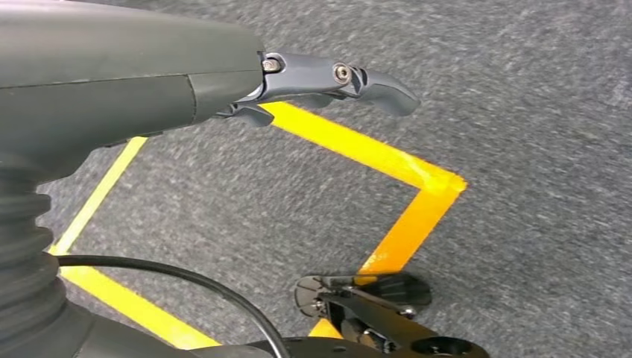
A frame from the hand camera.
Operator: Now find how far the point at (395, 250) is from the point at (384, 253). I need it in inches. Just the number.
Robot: 0.3
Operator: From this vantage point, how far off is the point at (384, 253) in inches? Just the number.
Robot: 9.4
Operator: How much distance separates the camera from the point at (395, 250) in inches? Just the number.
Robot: 9.4
